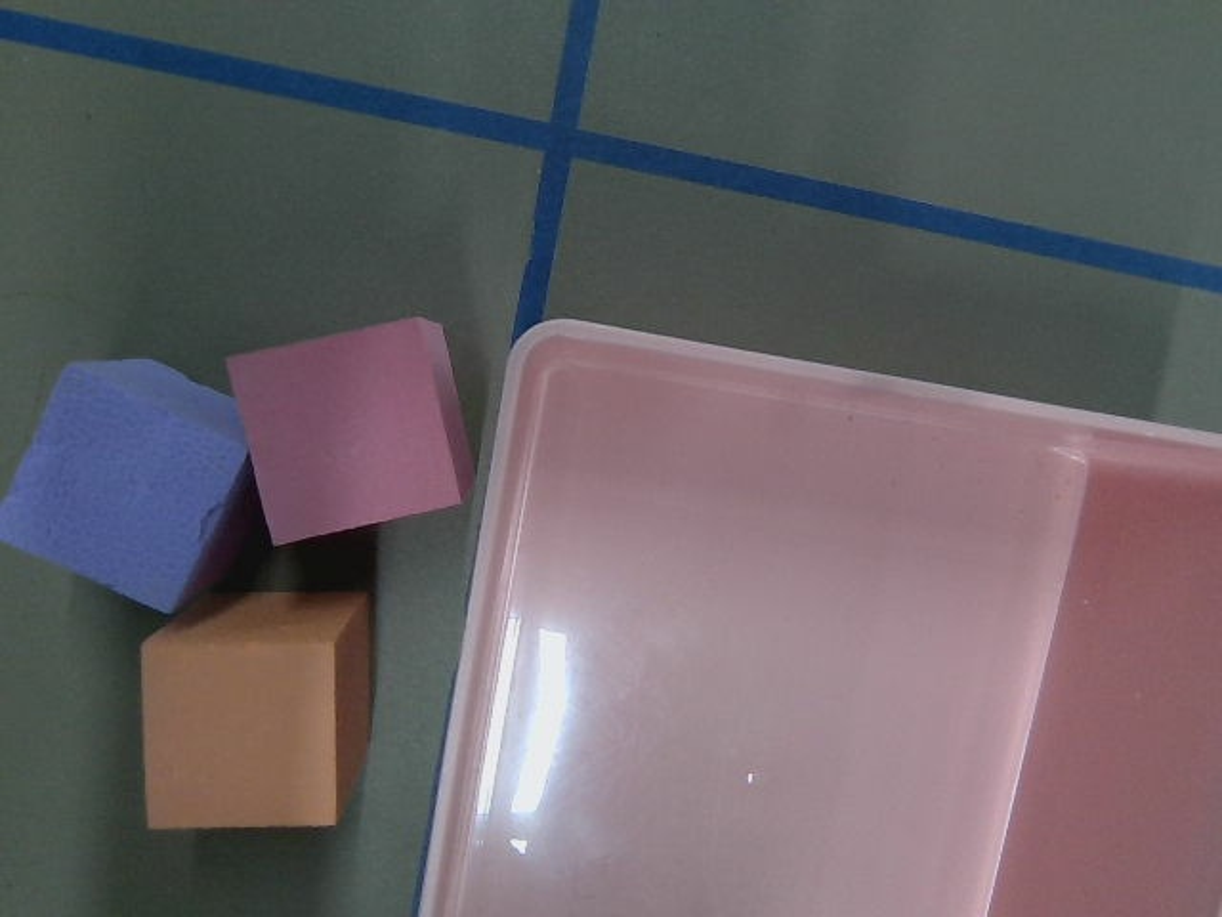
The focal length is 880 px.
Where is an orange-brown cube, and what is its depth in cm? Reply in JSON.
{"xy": [256, 679], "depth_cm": 27.9}
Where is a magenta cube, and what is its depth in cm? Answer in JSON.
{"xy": [350, 415], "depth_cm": 26.8}
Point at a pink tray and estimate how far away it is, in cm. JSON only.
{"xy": [833, 640], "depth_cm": 35.0}
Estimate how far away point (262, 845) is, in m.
0.34
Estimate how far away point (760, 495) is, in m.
0.34
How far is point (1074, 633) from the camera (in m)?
0.34
